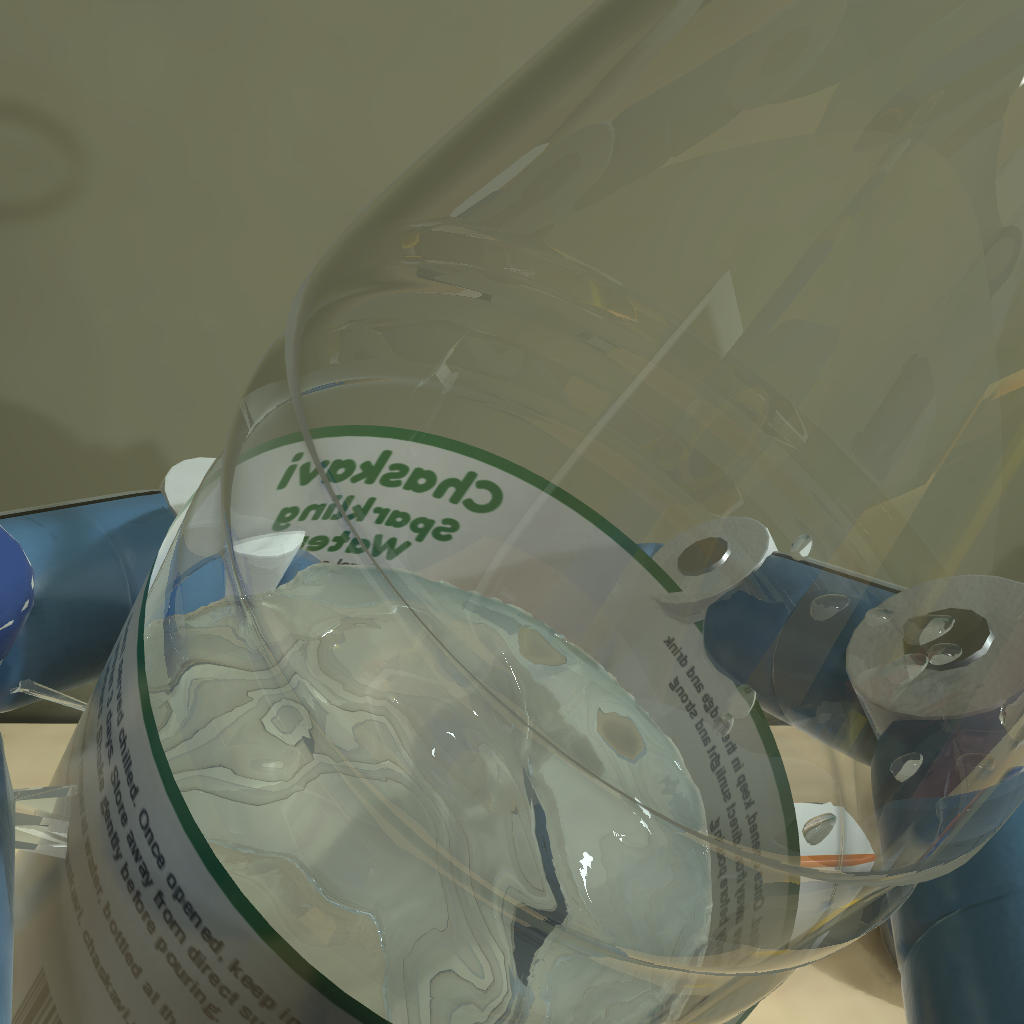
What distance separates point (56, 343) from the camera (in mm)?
224

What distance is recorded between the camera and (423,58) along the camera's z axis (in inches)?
8.28

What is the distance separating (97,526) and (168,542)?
0.044 ft

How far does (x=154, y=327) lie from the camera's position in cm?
22.9

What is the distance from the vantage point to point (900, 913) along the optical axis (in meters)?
0.065

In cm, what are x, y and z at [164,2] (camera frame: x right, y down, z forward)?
(-7.2, -10.5, 19.1)

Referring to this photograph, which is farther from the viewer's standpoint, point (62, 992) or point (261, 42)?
point (261, 42)

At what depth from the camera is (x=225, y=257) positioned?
8.80 inches

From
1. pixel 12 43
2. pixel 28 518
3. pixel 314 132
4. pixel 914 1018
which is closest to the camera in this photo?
pixel 914 1018

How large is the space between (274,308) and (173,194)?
0.116 feet

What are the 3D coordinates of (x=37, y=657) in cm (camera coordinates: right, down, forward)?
(-4.0, 1.2, 7.8)

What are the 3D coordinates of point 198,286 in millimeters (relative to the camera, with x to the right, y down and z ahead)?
(-77, -55, 226)

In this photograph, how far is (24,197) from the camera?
0.671 feet

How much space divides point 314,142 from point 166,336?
0.198 ft

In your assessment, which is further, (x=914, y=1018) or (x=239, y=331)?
(x=239, y=331)

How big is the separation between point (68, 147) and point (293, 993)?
200 millimetres

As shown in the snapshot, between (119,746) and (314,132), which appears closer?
(119,746)

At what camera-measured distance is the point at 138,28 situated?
0.192m

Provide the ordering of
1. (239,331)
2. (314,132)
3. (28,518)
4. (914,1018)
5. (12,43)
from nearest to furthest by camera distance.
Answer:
(914,1018) → (28,518) → (12,43) → (314,132) → (239,331)

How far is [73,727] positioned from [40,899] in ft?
0.776

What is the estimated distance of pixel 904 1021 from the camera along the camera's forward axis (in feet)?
0.941

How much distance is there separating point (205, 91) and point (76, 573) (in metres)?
0.158

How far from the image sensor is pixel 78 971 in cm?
6.8
